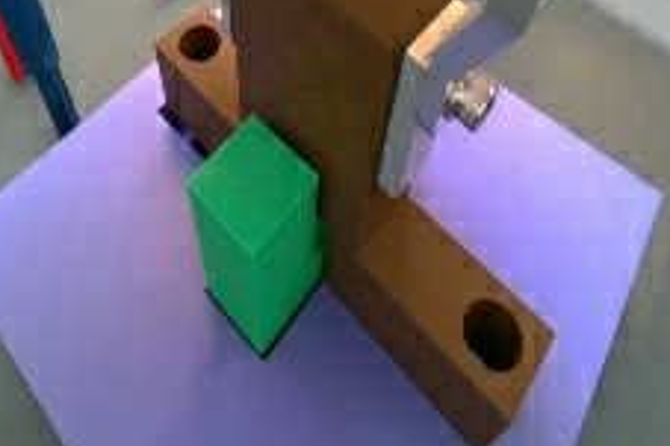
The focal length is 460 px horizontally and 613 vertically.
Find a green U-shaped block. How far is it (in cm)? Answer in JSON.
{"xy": [255, 225], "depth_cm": 14.0}
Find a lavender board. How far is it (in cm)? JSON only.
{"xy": [128, 358], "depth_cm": 17.5}
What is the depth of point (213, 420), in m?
0.164
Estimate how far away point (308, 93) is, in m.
0.147
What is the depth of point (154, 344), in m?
0.177
